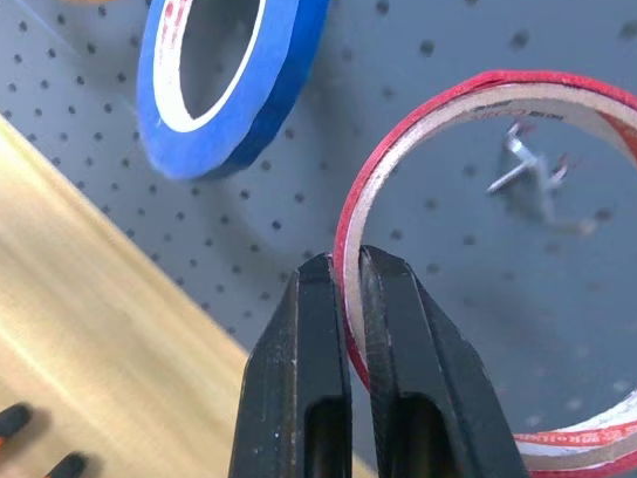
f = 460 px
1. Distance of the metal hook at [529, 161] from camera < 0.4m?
yes
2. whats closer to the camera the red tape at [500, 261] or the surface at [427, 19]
That's the surface at [427, 19].
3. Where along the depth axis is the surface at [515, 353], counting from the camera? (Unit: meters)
Approximately 0.229m.
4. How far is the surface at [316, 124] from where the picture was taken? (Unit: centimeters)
21.2cm from the camera.
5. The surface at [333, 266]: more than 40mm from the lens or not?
yes
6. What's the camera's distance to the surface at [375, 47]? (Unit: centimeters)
Looks like 18.7cm.
